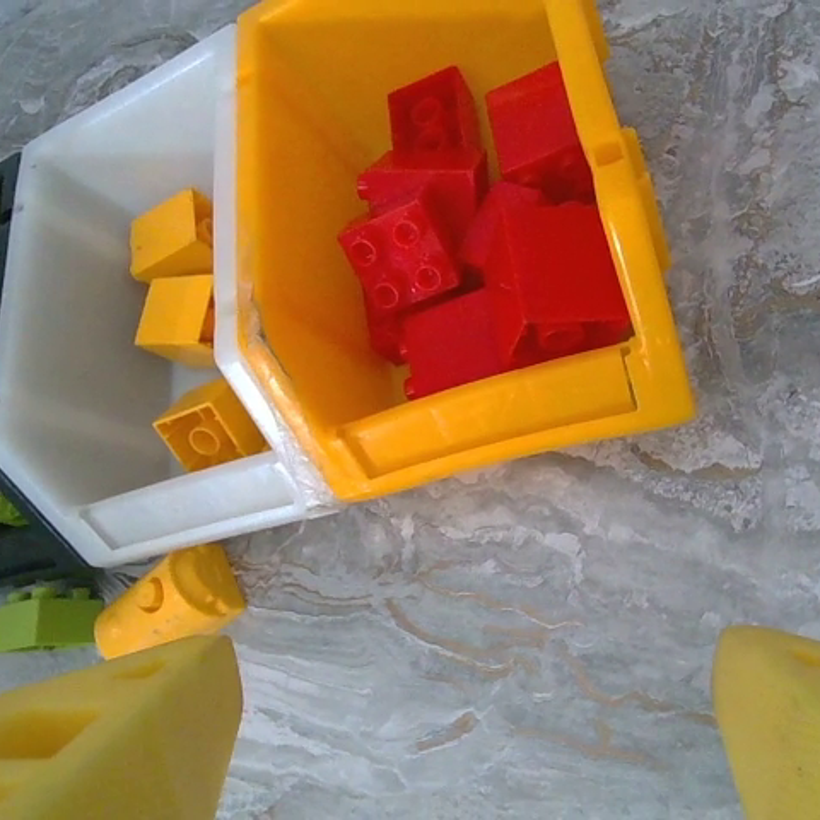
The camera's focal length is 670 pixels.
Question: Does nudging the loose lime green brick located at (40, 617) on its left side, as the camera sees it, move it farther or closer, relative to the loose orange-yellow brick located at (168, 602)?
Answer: closer

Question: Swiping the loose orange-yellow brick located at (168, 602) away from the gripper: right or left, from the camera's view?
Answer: left

